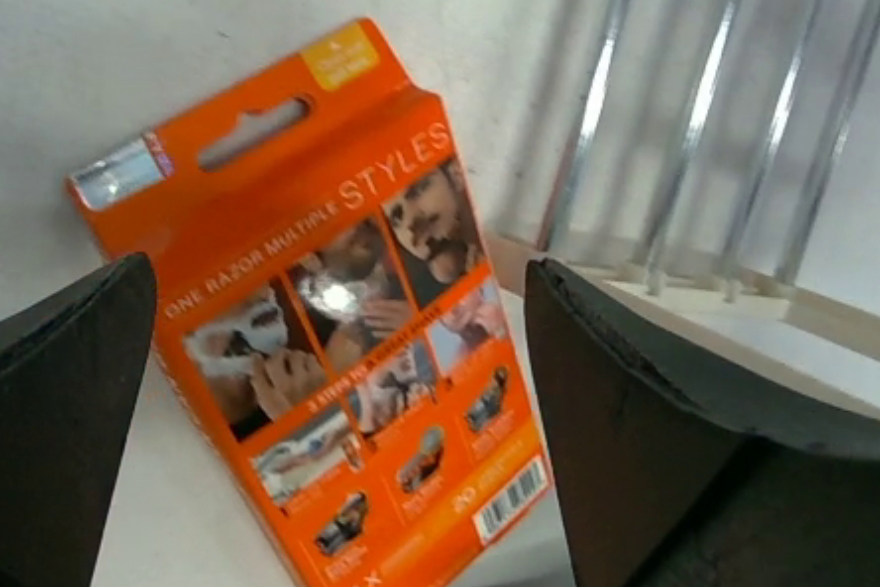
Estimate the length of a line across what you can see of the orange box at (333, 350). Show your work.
Actual size ≈ 10.1 cm
Edges: (196, 424), (488, 268)
Size in the image = √((488 - 196)² + (424 - 268)²) = 331 px
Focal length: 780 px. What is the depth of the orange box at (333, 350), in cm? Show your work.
Distance = focal length × actual size / size in the image = 780 × 10.1 / 331 = 23.8 cm
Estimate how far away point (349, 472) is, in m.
0.237
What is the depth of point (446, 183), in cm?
23.0
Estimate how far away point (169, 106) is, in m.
0.203
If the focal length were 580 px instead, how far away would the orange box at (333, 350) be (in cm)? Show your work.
Distance = focal length × actual size / size in the image = 580 × 10.1 / 331 = 17.7 cm
